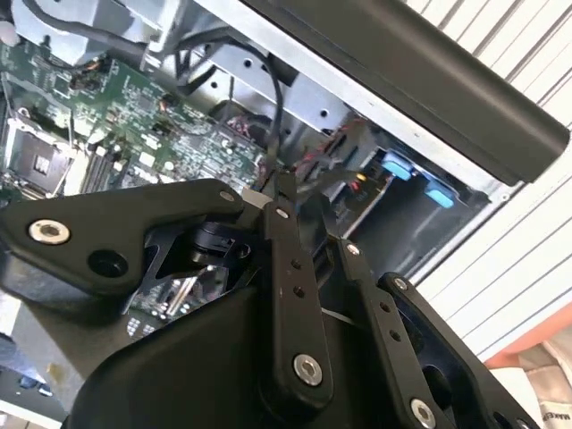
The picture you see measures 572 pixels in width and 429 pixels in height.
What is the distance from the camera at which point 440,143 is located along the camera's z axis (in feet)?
0.582

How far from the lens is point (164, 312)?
45.1cm

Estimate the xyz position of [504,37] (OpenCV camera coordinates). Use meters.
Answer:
(0.188, -0.151, 0.300)

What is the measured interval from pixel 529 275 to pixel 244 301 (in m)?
0.446

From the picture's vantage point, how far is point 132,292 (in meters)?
0.067

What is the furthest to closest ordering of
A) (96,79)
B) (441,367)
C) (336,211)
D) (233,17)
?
1. (96,79)
2. (336,211)
3. (233,17)
4. (441,367)

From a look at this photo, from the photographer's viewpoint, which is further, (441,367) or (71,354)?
(441,367)

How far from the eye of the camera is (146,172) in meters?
0.365

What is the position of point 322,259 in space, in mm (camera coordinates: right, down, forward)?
(13, 16, 124)

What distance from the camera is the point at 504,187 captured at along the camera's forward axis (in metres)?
0.186

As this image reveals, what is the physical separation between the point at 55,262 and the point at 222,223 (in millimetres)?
49

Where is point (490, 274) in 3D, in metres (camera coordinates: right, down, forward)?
(0.243, 0.072, 0.415)

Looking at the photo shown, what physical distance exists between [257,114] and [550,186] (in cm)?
30.4

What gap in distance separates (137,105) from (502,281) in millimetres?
447

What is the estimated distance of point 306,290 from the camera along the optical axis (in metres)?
0.084

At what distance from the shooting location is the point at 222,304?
0.258 ft

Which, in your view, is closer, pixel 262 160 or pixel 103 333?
pixel 103 333

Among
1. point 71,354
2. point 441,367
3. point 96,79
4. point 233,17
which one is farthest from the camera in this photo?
point 96,79

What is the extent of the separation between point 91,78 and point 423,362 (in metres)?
0.355

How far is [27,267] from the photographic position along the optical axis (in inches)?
2.39

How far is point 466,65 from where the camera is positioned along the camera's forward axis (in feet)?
0.539

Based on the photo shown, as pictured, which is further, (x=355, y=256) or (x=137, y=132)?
(x=137, y=132)

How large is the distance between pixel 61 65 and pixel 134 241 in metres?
0.332
